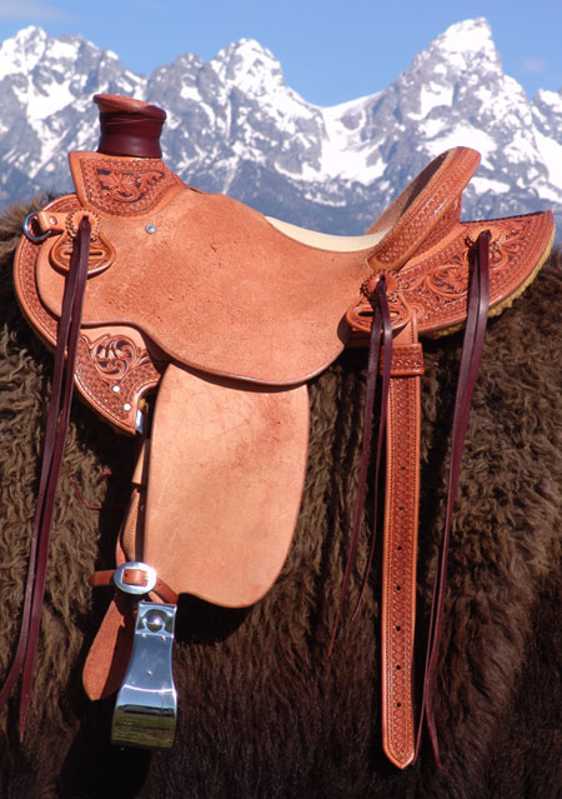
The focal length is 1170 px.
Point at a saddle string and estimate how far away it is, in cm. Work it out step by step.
Location: (453, 474)
Edge pixels: (416, 755), (487, 230)
Apparent size = √((487 - 416)² + (755 - 230)²) = 530 px
Physical size ≈ 67.0 cm
Depth = focal length × physical size / apparent size = 1170 × 67.0 / 530 = 147.9 cm
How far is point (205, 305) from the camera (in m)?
1.507
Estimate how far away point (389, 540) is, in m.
1.502
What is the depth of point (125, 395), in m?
1.471
